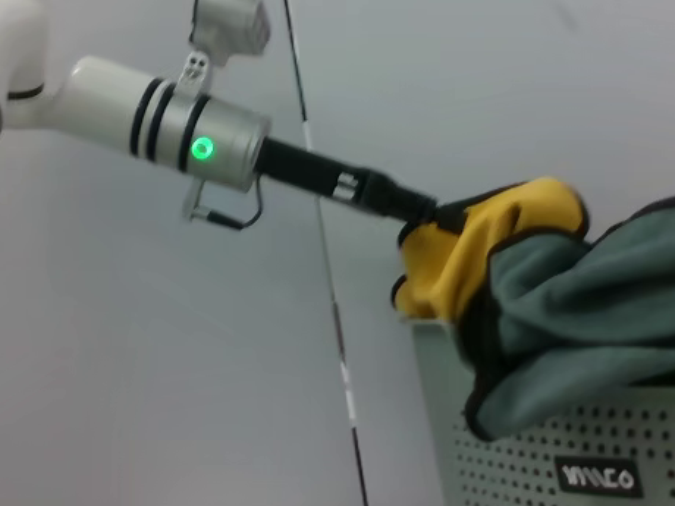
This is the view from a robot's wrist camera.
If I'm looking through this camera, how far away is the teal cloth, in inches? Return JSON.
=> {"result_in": 18}
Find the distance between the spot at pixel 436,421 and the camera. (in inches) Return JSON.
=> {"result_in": 24}
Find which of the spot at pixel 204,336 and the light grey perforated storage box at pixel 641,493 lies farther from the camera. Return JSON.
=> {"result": "spot at pixel 204,336"}
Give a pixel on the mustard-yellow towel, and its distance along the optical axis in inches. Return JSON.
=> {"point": [505, 232], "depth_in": 22}
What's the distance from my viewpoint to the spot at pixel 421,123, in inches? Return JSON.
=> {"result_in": 29}
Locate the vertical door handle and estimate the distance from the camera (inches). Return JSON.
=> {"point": null, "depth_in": null}
